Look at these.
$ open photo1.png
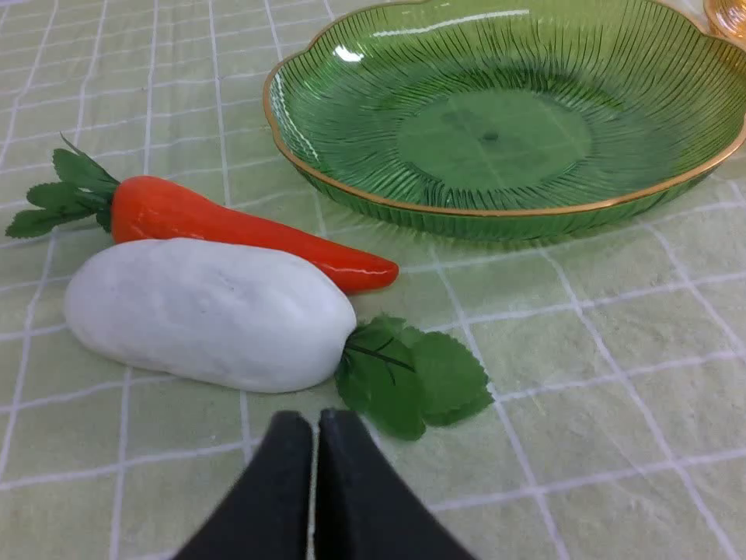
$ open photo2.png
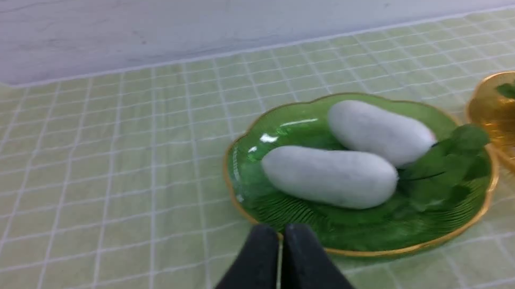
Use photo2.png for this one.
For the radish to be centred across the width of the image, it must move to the left.
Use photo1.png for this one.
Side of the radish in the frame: left.
